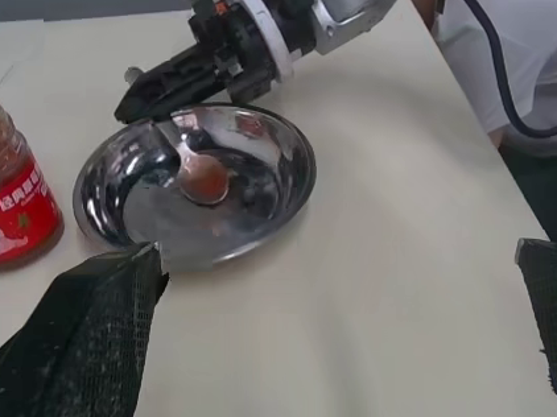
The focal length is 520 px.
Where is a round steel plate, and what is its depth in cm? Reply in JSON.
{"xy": [264, 149], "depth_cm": 32.9}
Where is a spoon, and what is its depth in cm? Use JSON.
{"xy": [199, 172], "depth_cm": 32.0}
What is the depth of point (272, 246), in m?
0.289
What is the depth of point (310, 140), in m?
0.358
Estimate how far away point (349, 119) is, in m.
0.376
